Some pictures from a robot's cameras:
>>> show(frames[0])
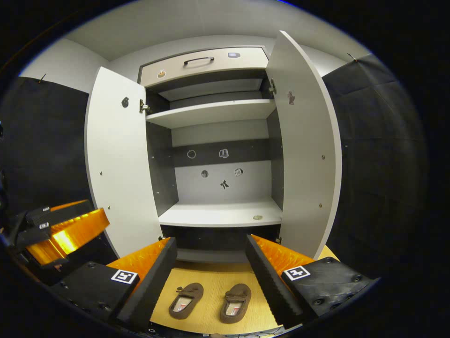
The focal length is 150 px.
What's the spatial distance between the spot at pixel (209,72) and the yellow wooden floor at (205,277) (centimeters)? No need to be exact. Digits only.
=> 94
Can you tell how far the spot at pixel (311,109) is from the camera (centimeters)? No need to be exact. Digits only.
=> 23
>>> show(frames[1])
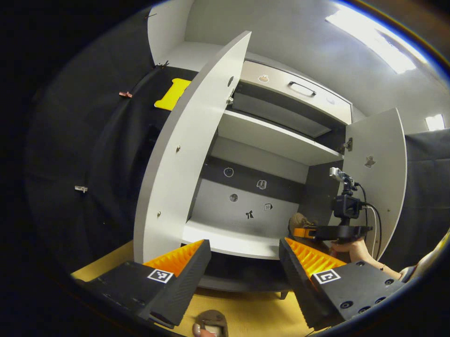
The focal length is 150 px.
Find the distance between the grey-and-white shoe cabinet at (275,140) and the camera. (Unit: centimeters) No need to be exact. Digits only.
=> 54
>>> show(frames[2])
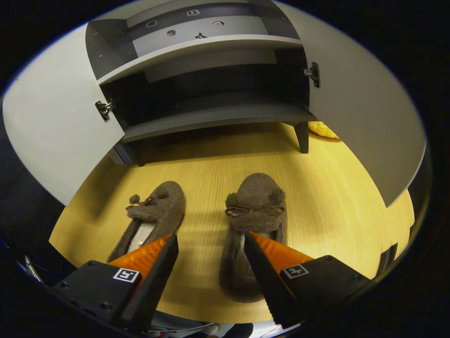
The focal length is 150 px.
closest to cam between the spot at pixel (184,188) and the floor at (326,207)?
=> floor at (326,207)
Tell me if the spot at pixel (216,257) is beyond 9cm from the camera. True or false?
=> true
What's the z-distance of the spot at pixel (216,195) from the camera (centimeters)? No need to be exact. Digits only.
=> 29
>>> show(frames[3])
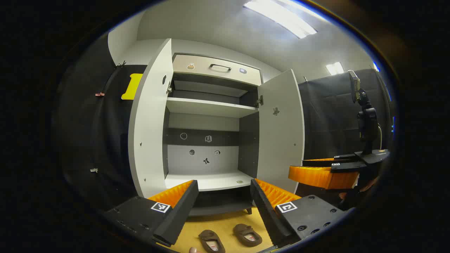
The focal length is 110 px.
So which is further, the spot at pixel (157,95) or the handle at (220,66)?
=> handle at (220,66)
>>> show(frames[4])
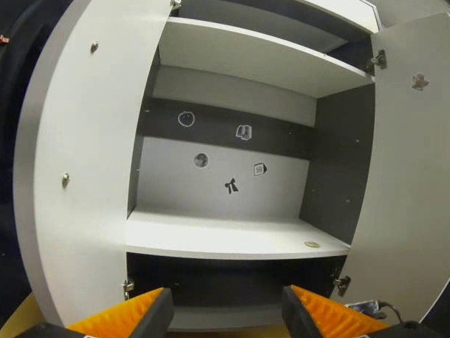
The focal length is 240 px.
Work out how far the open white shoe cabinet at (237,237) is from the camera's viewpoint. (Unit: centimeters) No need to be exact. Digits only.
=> 48
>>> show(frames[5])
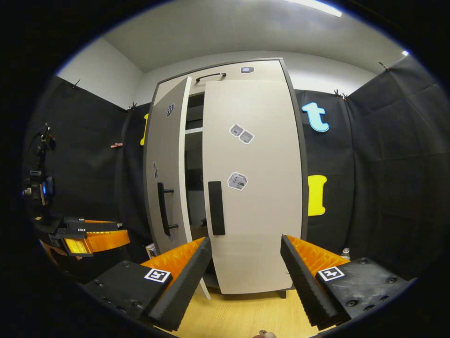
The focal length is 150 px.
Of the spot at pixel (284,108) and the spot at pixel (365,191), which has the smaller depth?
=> spot at pixel (284,108)
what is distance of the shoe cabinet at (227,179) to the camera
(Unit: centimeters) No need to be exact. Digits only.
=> 38
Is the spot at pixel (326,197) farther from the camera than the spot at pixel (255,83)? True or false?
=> true
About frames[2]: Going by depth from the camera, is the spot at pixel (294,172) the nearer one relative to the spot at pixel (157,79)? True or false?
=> true
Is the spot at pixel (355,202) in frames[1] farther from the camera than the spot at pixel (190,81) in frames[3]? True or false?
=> false
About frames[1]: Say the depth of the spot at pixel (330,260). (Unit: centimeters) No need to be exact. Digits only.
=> 7
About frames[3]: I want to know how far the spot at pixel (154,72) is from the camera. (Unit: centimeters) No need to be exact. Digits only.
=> 22
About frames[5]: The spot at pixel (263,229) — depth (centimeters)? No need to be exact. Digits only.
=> 36
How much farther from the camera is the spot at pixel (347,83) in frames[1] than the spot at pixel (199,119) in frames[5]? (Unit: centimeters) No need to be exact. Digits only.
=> 59
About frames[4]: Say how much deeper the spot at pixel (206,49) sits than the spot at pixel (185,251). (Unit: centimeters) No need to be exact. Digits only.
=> 10
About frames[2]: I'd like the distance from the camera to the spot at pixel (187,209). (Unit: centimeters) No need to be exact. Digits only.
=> 28
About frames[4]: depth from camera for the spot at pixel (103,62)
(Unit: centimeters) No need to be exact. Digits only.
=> 15
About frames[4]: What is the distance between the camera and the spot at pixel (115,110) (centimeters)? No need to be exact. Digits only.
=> 22
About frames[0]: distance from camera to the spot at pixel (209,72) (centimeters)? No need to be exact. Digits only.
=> 43
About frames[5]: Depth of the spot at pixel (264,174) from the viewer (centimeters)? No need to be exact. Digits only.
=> 37
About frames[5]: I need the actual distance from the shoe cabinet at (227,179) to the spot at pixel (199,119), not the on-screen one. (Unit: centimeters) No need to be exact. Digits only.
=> 53
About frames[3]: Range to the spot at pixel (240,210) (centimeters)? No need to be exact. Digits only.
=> 56
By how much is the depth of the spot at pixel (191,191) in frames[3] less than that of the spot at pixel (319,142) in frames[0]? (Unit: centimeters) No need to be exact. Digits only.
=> 12
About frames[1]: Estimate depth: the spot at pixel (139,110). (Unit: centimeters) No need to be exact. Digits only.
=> 84
